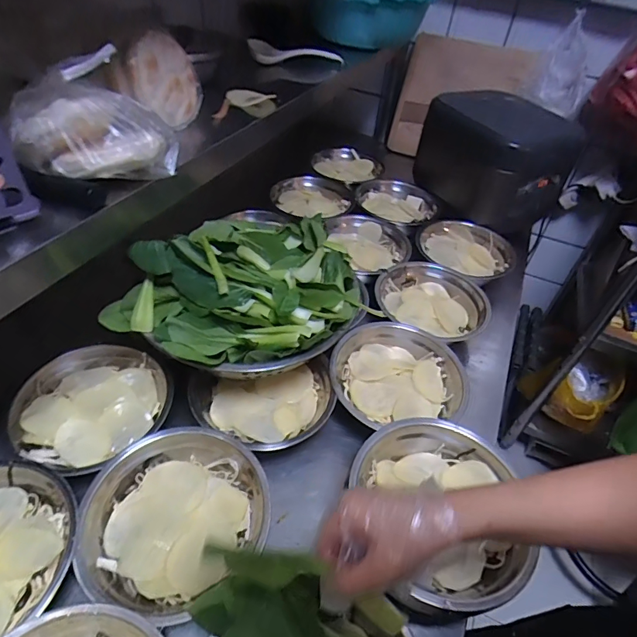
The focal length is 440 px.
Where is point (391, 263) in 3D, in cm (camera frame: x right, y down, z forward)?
(14.4, -10.8, 86.1)

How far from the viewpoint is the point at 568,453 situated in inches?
54.55

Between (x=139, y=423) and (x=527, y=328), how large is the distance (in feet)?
3.874

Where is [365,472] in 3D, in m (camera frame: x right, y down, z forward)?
(0.053, 0.175, 0.498)

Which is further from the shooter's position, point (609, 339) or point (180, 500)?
point (609, 339)

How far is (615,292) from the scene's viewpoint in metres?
0.983

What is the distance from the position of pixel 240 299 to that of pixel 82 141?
0.728 feet

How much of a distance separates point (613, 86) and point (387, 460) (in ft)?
3.185

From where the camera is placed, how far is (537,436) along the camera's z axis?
4.598 ft

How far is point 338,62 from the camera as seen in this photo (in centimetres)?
86.0

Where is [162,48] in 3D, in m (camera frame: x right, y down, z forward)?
(-0.192, -0.331, 0.529)

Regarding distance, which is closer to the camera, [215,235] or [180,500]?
[180,500]

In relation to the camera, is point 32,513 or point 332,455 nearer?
point 32,513

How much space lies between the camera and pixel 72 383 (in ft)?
1.882

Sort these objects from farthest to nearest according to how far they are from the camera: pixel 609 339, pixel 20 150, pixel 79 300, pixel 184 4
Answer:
1. pixel 609 339
2. pixel 184 4
3. pixel 79 300
4. pixel 20 150

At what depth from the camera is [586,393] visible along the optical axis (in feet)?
4.025

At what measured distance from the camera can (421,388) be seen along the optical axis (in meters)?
0.627

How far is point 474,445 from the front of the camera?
20.38 inches

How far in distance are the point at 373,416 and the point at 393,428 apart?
0.236 ft

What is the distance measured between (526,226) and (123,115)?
34.34 inches

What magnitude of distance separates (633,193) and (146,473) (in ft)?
3.967

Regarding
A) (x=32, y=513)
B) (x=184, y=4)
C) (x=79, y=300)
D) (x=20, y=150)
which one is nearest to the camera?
(x=20, y=150)

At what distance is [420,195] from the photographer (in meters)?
1.027
